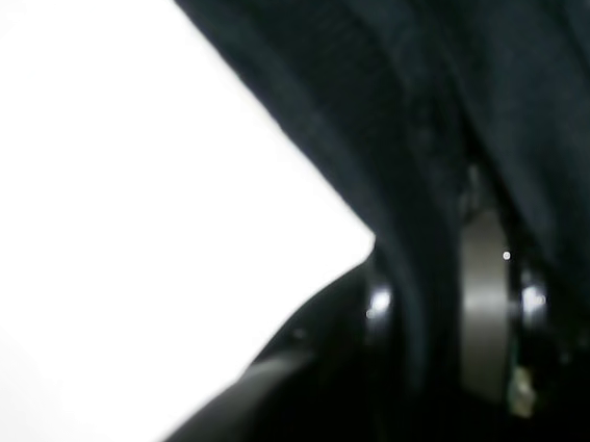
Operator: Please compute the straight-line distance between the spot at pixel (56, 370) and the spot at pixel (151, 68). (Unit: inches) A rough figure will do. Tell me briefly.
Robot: Around 3 inches, point to point.
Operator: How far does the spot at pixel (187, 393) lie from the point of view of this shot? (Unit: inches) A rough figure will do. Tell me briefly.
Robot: Approximately 5 inches.
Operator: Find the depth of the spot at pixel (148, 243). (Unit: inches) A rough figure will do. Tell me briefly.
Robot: The camera is 5 inches from the spot at pixel (148, 243).
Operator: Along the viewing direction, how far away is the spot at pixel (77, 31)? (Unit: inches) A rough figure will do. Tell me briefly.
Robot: It's 6 inches away.
